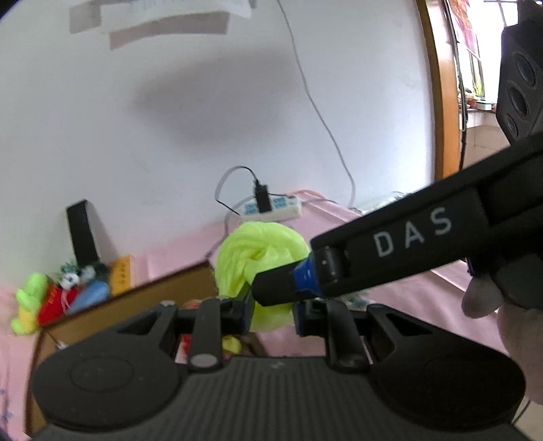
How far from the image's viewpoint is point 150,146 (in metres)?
0.564

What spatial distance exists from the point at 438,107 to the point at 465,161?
4.407 feet

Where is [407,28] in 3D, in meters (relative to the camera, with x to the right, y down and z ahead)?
(0.652, -1.005, 0.869)

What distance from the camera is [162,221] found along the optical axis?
64.2cm

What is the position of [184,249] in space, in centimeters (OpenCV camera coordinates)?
(-24.6, 6.3, 62.0)

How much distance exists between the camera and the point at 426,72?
102.4cm

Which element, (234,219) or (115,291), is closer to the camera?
(115,291)

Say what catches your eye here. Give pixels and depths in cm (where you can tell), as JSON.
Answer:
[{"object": "open cardboard box", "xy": [143, 295], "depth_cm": 32.2}, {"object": "neon yellow-green mesh bath pouf", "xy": [258, 251]}]

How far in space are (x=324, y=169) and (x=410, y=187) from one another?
62.1 centimetres

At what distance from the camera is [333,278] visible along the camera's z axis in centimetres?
7.1

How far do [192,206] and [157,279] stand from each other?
1.227 feet

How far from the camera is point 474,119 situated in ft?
4.921

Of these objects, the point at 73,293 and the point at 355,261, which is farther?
the point at 73,293

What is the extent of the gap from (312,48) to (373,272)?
877 mm

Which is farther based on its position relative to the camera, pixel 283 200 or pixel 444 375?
pixel 283 200

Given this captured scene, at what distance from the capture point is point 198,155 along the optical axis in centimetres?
64.0

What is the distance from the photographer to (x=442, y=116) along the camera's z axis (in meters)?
1.117

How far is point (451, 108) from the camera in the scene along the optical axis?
3.743ft
